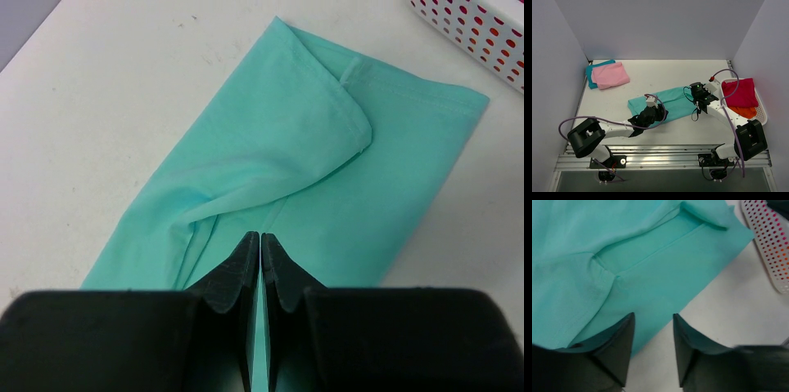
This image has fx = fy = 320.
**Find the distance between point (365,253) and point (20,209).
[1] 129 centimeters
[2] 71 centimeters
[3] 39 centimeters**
[3]

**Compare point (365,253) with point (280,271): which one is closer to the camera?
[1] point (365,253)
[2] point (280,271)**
[2]

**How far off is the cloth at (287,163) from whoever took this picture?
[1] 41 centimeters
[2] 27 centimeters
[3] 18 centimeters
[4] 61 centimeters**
[2]

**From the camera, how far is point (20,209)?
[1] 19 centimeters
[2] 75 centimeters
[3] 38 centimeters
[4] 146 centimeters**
[3]

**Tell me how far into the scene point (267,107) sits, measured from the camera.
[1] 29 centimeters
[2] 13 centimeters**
[1]

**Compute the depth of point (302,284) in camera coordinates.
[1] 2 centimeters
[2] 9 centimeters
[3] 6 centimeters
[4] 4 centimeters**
[2]

